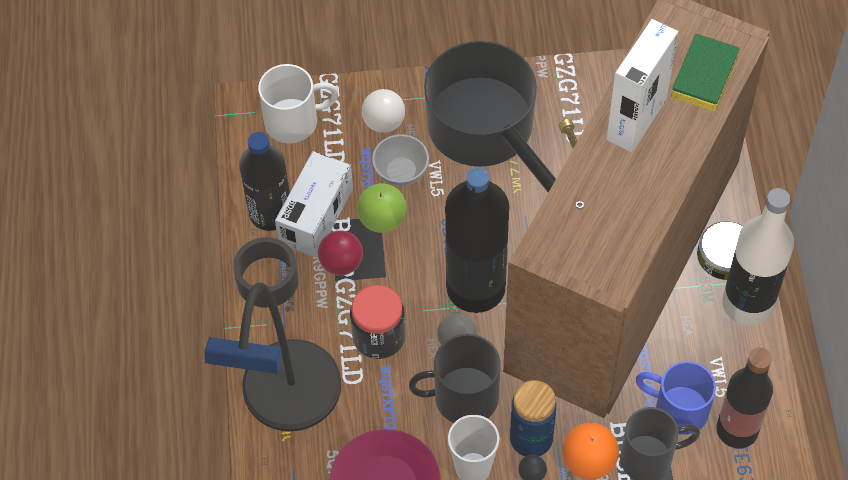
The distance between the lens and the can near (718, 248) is 2.8 m.
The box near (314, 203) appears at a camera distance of 2.8 m.
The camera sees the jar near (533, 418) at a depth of 2.5 m.
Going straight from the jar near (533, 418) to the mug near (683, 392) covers 0.3 m.
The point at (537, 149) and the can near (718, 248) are 0.3 m apart.
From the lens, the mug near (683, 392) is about 2.7 m away.
